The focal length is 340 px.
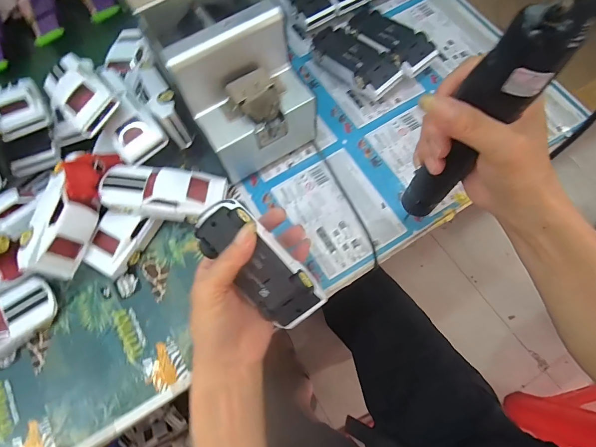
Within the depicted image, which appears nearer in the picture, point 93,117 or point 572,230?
point 572,230

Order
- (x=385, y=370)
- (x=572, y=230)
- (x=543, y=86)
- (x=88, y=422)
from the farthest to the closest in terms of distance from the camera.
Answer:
1. (x=385, y=370)
2. (x=88, y=422)
3. (x=572, y=230)
4. (x=543, y=86)

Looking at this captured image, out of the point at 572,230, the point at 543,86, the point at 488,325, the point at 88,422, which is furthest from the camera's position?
the point at 488,325

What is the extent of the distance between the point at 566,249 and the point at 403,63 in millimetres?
291

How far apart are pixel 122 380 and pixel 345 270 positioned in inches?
10.36

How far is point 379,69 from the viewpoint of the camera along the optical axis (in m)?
0.436

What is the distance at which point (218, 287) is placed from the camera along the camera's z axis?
27.0 centimetres

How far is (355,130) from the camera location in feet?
1.477

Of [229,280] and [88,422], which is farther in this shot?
[88,422]

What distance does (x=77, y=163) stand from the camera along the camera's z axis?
1.160 feet

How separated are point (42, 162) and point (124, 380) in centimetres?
27.7

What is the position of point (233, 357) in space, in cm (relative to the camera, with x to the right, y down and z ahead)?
(-5.3, 11.1, 28.3)

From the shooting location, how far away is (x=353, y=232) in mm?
401

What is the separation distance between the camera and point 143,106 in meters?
0.401

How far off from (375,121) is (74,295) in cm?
42.1

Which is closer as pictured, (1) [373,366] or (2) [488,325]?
(1) [373,366]

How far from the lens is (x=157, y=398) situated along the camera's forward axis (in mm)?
348

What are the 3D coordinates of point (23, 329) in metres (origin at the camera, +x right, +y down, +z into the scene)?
(-0.289, 0.111, 0.359)

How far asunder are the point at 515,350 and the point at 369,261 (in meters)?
0.926

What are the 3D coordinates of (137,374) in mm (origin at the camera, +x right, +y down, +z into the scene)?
(-168, 159, 358)

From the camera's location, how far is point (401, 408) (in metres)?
0.505

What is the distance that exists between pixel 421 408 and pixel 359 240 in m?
0.286

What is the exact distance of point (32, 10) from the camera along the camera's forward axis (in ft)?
1.707
